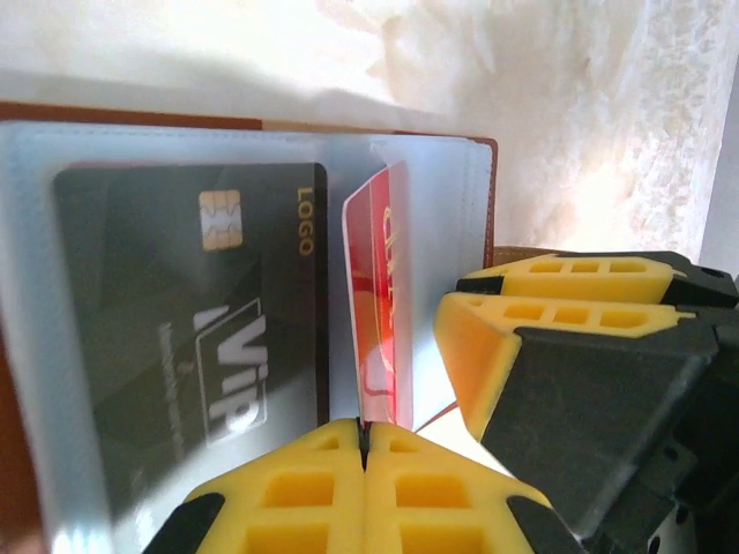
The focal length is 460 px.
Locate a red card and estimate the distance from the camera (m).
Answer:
(381, 287), 0.120 m

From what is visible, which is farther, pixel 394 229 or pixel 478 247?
pixel 478 247

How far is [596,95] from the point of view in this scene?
0.228m

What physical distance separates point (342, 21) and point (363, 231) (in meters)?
0.053

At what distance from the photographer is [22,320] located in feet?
0.237

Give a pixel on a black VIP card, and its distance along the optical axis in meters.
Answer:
(191, 336), 0.090 meters

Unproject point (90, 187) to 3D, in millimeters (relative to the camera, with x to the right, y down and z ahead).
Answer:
(-45, -16, 75)

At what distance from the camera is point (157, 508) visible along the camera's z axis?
3.59 inches

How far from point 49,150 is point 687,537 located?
0.153 meters

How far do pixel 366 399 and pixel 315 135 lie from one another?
0.067 meters

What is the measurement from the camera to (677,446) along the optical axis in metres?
0.100

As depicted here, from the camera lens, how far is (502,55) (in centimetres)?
16.3

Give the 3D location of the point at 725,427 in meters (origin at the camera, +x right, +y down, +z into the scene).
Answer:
(0.079, 0.032, 0.098)

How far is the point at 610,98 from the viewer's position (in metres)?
0.241

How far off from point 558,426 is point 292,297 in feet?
0.230

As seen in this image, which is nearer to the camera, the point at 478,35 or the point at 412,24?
the point at 412,24

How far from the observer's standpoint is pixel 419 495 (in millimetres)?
72

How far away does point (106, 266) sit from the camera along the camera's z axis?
78mm

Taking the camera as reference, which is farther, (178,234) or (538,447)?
(538,447)
